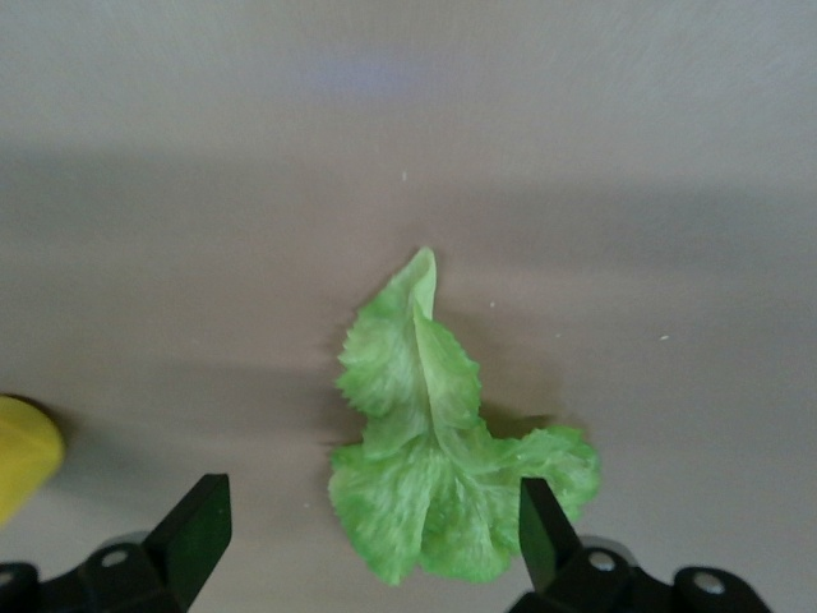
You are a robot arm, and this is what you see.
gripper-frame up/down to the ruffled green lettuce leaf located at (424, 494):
3.0 cm down
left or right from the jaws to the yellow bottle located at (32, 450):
Left
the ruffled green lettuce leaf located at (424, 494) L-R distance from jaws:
1.7 cm to the right
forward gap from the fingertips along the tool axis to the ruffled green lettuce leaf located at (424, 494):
5.3 cm
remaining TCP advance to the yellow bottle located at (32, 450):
4.2 cm
